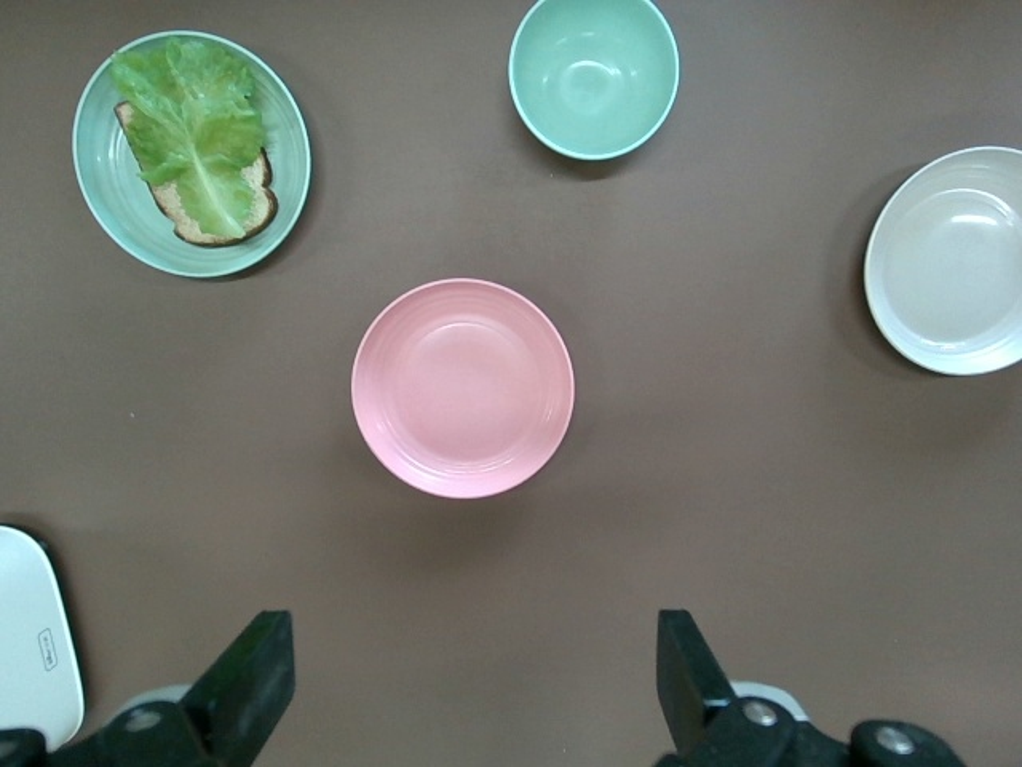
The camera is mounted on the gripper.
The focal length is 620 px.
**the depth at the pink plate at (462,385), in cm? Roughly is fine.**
57 cm

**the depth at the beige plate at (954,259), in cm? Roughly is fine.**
55 cm

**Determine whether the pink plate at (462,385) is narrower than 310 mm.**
Yes

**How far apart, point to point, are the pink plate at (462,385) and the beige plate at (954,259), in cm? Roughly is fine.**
46 cm

